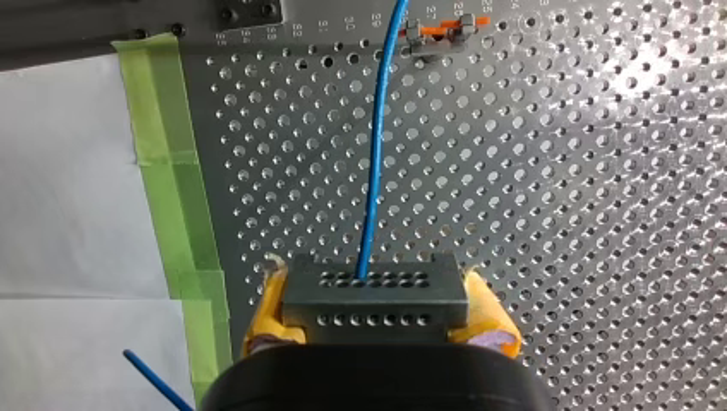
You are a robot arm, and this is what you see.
**What distance is the orange-and-metal clip at column 415, row 33 from the camera at?
[A] 11.5 cm [B] 2.8 cm [C] 5.7 cm [D] 23.5 cm**
[D]

**What distance is the spot at pixel column 597, row 177 from the camera at?
[A] 27.1 cm [B] 39.7 cm**
[B]

**What distance is the spot at pixel column 522, row 201 from the camera at?
[A] 41.1 cm [B] 65.8 cm**
[A]

**What distance is the spot at pixel column 228, row 125 from the camera at?
[A] 41.2 cm [B] 90.3 cm [C] 61.0 cm [D] 27.9 cm**
[A]

**What distance is the spot at pixel column 242, row 262 from the camera at?
[A] 20.1 cm [B] 44.1 cm**
[B]

**What distance is the spot at pixel column 645, row 351 from the camera at?
[A] 10.9 cm [B] 42.9 cm [C] 17.2 cm [D] 27.1 cm**
[B]

**what depth is the spot at pixel column 122, row 319 at
[A] 78.8 cm [B] 132.4 cm [C] 46.8 cm [D] 222.8 cm**
[C]

**Estimate depth: the spot at pixel column 246, row 151.
[A] 19.7 cm [B] 41.6 cm**
[B]

